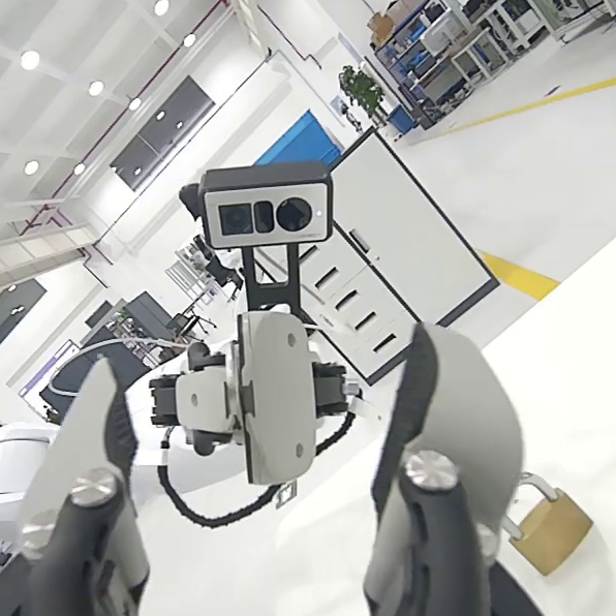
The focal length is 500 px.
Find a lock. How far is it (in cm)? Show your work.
Pixel: (550, 532)
Opposite edges: (514, 547), (566, 495)
Size in the image = sqrt((566 - 514)**2 + (547 - 495)**2) = 74 px
True size ~ 4.2 cm
Depth = focal length * true size / size in the image = 500 * 4.2 / 74 = 28.4 cm
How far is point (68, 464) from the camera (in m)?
0.094
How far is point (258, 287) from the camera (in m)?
0.277
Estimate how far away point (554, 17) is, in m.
4.259
